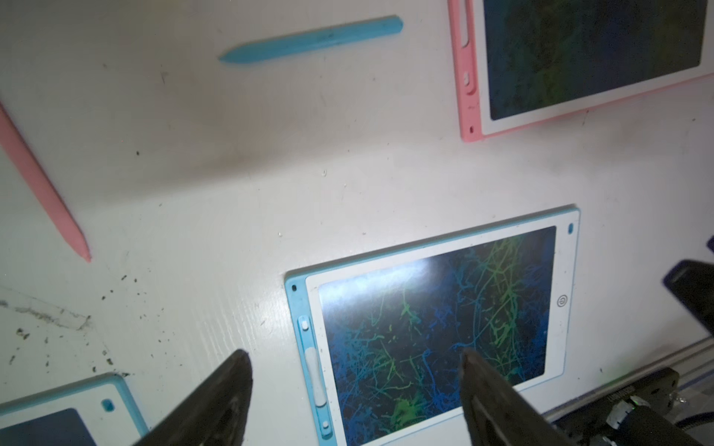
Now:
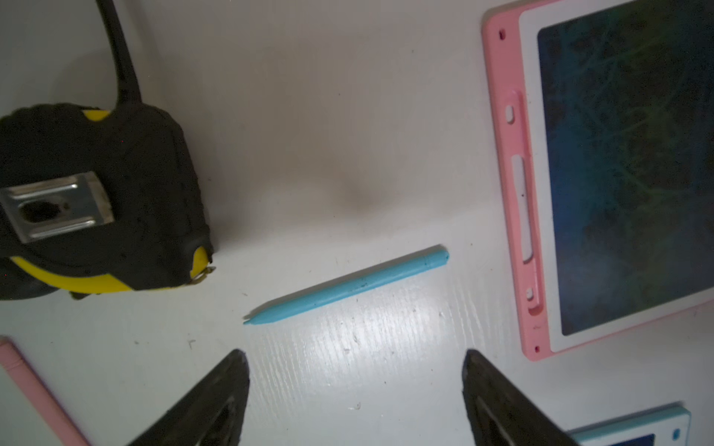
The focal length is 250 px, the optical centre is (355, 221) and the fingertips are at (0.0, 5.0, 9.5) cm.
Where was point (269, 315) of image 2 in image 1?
[243, 55]
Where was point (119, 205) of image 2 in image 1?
out of view
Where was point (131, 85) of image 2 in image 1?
out of view
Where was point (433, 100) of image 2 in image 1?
out of view
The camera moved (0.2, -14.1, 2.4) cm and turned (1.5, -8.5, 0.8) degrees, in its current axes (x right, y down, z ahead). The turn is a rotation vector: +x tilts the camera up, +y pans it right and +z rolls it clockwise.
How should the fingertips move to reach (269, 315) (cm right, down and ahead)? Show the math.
In image 1: (243, 55)
Lens distortion: small
Without the rotation = (243, 55) rotated by (-1.5, 8.5, -0.8) degrees = (284, 74)
Disparity in y = 74 - 315 = -241 px
Pixels from centre = 74 - 221 = -147 px
Depth = (focal length · move down - pixels from centre · move ahead) / disparity = (250 · (-14.1) - (-147) · 2.4) / (-241) = (-3525 - (-352.8)) / (-241) = -3172.2 / (-241) = 13.2 cm
Right of the camera ≈ -4.6 cm
Down from the camera ≈ 4.6 cm
From the fingertips = (right, down, depth) - fingertips = (-4.6, 4.6, 13.2) - (0.0, 5.0, 9.5) = (-4.6, -0.4, 3.7) cm
Between the fingers? no
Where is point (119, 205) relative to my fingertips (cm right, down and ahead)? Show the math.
In image 1: out of view, so can't triangulate
Depth ≈ 9.8 cm
Right of the camera = (x - centre x) · depth / focal length = (119 - 355) · 9.8 / 250 = -9.3 cm
Down from the camera = (y - centre y) · depth / focal length = (205 - 221) · 9.8 / 250 = -0.6 cm
From the fingertips = (right, down, depth) - fingertips = (-9.3, -0.6, 9.8) - (0.0, 5.0, 9.5) = (-9.3, -5.6, 0.3) cm
Between the fingers? no
